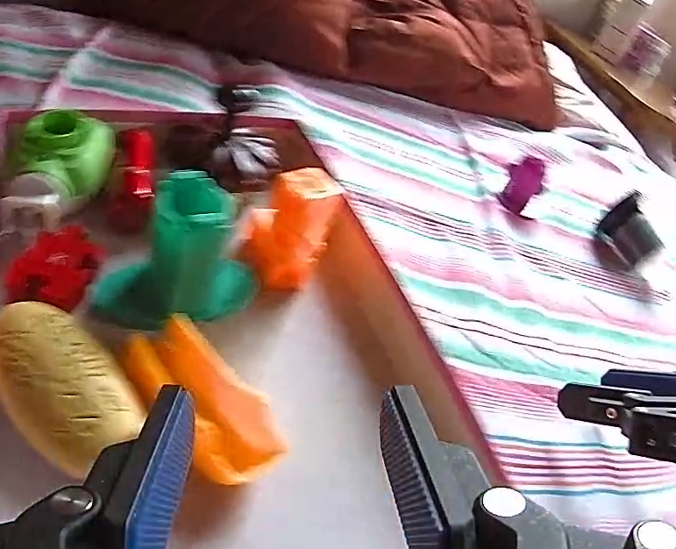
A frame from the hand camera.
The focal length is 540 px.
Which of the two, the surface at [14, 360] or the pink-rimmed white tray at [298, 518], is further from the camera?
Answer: The pink-rimmed white tray at [298, 518] is farther.
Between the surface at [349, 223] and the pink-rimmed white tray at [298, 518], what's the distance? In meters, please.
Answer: Just about 0.155 m.
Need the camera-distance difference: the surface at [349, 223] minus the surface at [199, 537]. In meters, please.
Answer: Just about 0.118 m.
